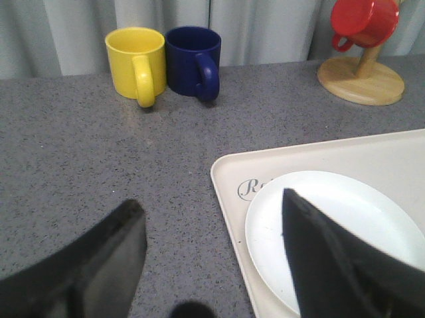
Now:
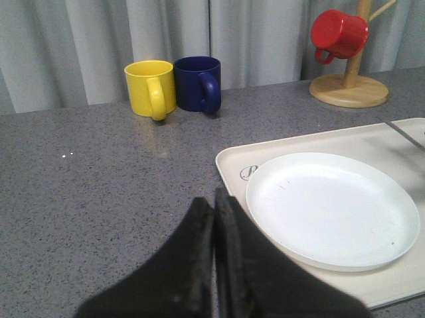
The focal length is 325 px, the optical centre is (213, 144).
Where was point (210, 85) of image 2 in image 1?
[208, 70]
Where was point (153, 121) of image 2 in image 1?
[139, 107]
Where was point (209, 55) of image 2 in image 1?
[208, 25]
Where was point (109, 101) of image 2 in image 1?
[87, 71]
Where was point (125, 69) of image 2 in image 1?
[107, 40]
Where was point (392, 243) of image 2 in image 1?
hidden
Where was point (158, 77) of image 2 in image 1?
[146, 55]
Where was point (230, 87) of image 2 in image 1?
[228, 63]
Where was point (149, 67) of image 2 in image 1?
[136, 39]
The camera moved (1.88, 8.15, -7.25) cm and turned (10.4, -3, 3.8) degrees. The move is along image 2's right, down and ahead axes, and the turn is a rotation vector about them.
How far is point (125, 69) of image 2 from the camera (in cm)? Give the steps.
Same point in image 1: (107, 40)
Lens distortion: small
With the camera's turn undone = (107, 40) rotated by (-10.4, 3, -3.8) degrees = (125, 109)
Parallax in y = 109 - 69 = 40 px
Pixels from centre = 109 - 144 = -35 px
Depth = (focal length · move down - pixels from centre · move ahead) / parallax = (325 · 8.15 - (-35) · (-7.25)) / 40 = (2648.75 - 253.75) / 40 = 2395 / 40 = 59.9 cm
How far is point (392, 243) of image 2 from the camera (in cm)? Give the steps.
Same point in image 1: hidden, so can't triangulate
Depth ≈ 33.6 cm
